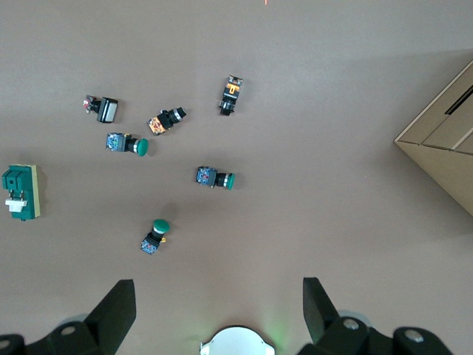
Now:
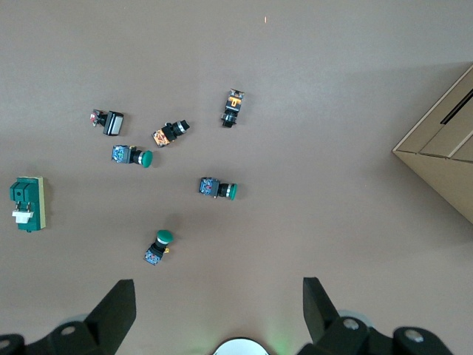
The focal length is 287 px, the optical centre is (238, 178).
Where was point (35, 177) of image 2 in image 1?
[27, 165]
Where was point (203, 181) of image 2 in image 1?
[200, 170]
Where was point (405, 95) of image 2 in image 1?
[409, 83]
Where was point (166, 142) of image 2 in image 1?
[162, 130]
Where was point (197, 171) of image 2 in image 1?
[194, 160]
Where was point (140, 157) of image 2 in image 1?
[135, 145]
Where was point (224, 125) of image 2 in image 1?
[222, 113]
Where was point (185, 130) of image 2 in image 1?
[181, 118]
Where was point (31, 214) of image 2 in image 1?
[25, 202]
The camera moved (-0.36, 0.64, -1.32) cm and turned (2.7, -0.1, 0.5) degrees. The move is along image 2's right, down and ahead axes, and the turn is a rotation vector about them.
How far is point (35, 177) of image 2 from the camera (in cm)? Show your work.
Same point in image 1: (27, 165)
Lens distortion: small
With the camera's turn undone = (27, 165) rotated by (-2.7, 0.1, -0.5) degrees = (28, 180)
Parallax in x = 28 − 35 = -7 px, too small to triangulate
Depth by eye ≈ 63.4 cm
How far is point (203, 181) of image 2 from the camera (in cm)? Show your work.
Same point in image 1: (200, 170)
Lens distortion: small
With the camera's turn undone = (200, 170) rotated by (-2.7, 0.1, -0.5) degrees = (201, 184)
Parallax in y = 184 − 181 = 3 px, too small to triangulate
Depth by eye ≈ 61.7 cm
